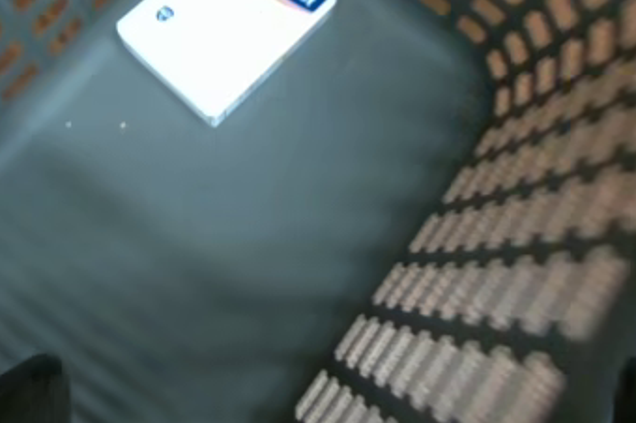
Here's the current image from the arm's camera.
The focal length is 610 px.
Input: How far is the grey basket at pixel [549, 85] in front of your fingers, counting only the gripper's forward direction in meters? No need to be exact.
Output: Around 0.25 metres.
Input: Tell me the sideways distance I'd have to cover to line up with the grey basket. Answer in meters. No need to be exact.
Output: Right: 0.12 metres.
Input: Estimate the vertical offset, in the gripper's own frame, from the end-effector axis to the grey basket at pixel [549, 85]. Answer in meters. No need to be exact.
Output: Down: 0.03 metres.
